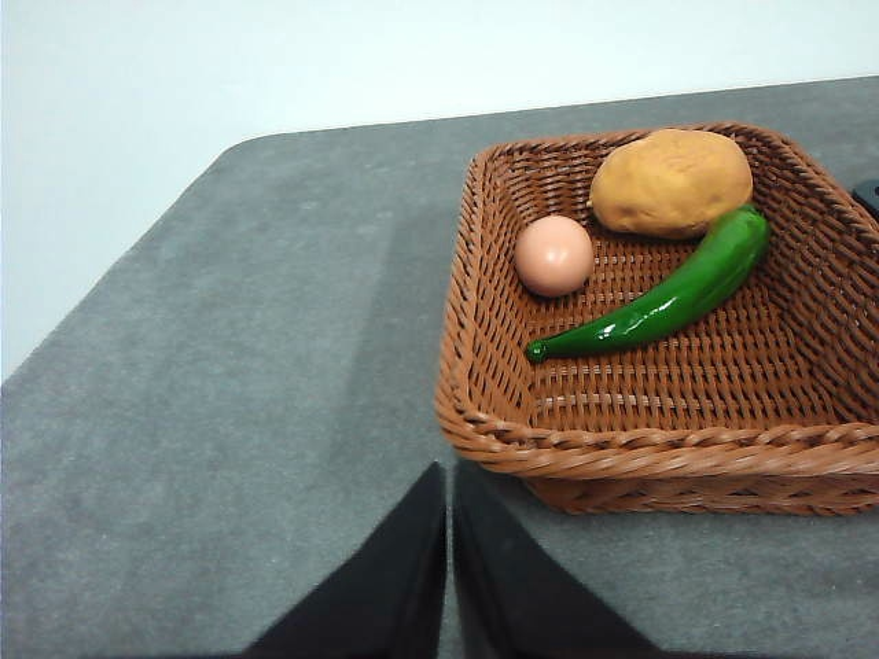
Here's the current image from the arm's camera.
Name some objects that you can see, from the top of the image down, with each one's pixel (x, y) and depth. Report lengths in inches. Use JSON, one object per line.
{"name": "pink egg", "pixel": [554, 254], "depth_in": 13.0}
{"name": "brown wicker basket", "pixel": [769, 401], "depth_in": 10.9}

